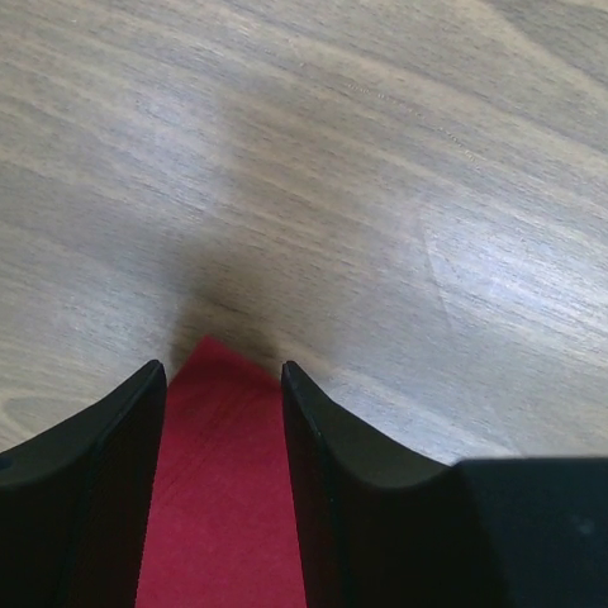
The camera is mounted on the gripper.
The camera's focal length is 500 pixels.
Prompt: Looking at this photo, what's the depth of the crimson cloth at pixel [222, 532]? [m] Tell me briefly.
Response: 0.177 meters.

